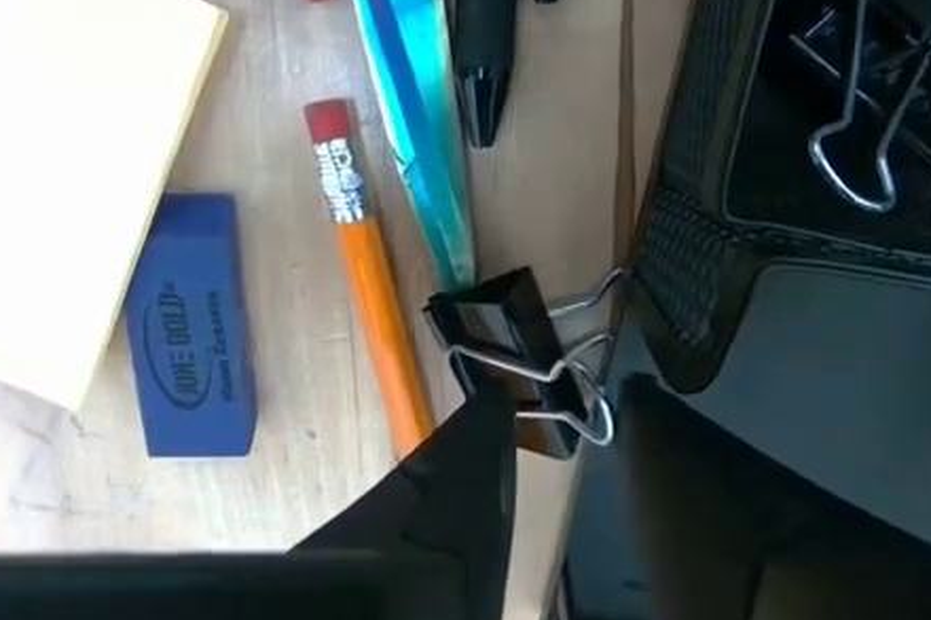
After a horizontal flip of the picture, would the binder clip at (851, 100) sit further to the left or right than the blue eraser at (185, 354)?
Left

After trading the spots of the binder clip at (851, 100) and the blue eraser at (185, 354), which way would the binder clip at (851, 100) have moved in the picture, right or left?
Left

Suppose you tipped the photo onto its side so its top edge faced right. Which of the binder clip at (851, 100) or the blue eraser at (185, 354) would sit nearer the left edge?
The blue eraser

